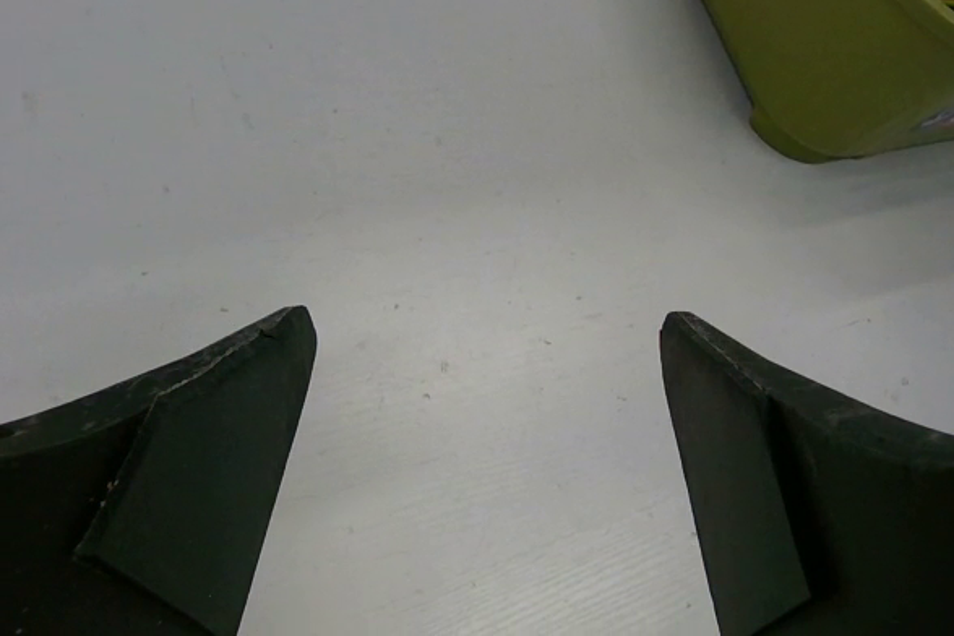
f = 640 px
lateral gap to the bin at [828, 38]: right 21.2 cm
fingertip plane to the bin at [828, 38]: 28.7 cm
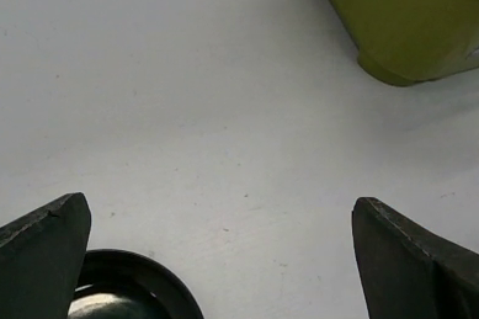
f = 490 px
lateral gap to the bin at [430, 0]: right 17.5 cm
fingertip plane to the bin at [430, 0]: 29.2 cm
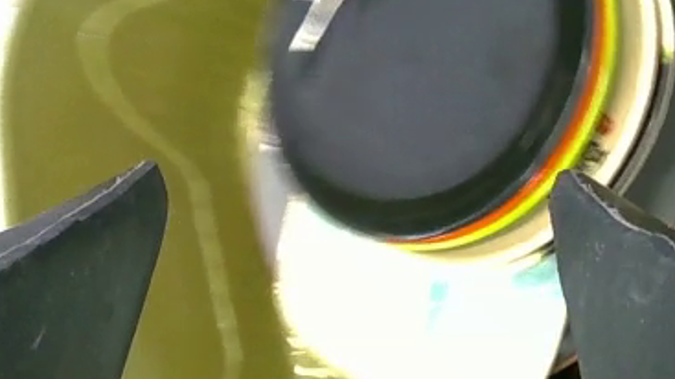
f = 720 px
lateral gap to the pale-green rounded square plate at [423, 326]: right 2.1 cm
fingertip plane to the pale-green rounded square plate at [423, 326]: 3.1 cm
